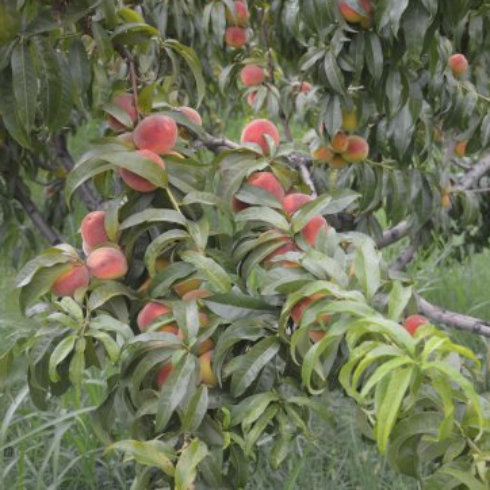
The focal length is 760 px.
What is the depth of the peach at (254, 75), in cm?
173.8
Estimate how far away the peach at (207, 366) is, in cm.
68.8
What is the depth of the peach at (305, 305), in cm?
65.5
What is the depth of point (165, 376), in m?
0.699
